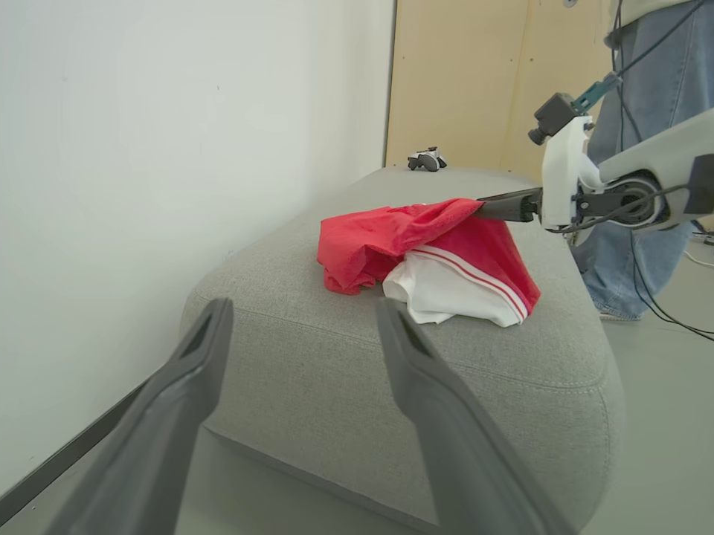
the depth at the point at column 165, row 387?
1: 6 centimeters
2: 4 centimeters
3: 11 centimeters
1
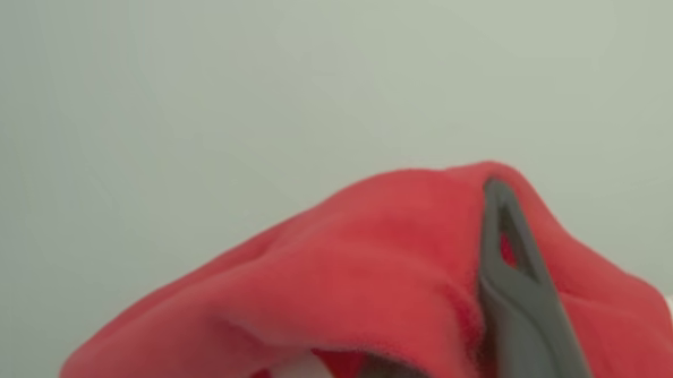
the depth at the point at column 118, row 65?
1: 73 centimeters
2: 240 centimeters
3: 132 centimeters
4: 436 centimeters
1
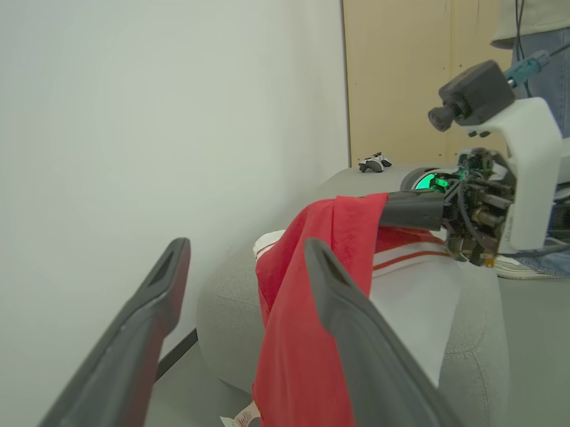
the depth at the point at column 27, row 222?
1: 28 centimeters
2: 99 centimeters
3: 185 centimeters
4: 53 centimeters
4
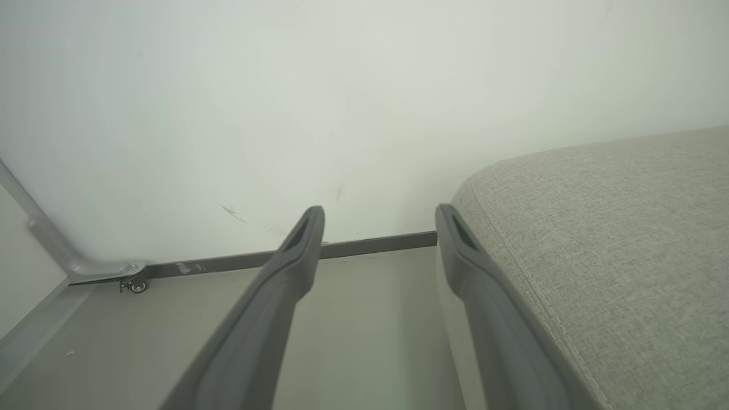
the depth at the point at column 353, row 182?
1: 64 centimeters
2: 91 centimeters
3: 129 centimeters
1
